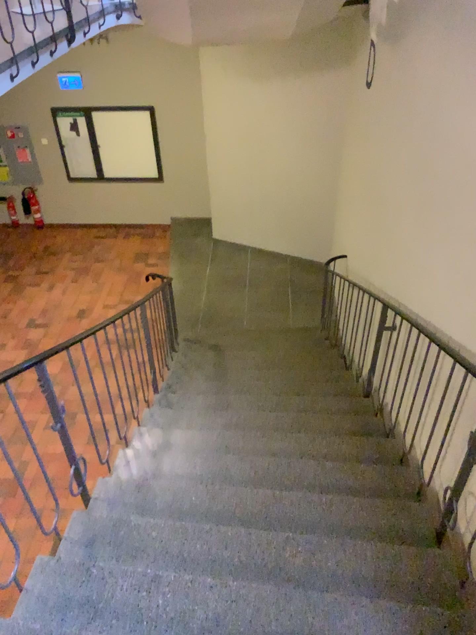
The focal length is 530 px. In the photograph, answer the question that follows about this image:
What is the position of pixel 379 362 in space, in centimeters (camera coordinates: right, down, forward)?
(102, 37, 380)

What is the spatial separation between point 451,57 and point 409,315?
1.34 meters

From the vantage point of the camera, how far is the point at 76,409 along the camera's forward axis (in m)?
2.59

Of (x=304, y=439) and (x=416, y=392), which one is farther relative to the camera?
(x=304, y=439)

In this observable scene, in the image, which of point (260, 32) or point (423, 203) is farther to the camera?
point (260, 32)

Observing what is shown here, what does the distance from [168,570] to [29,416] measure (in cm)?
84

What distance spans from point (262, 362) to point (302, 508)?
2.34 meters

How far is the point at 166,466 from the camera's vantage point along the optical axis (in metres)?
2.88

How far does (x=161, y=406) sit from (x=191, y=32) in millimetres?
2926

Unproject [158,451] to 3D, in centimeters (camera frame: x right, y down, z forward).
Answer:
(-45, 82, 307)

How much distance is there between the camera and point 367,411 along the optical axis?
3.77 m

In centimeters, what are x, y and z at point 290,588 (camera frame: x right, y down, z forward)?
(20, 103, 197)

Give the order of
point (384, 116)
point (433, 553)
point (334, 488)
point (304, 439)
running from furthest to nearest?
point (384, 116) > point (304, 439) > point (334, 488) > point (433, 553)

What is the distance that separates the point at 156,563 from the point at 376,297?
2.45m

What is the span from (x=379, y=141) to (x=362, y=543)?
3096 mm

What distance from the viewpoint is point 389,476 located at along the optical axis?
2816mm

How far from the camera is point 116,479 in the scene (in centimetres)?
273

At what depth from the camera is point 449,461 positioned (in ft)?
7.83

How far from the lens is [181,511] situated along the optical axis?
2.43 metres

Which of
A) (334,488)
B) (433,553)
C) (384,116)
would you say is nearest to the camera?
(433,553)

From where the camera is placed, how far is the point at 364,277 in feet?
15.2

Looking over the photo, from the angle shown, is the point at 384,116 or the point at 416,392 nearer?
the point at 416,392

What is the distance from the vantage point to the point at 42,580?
192 cm
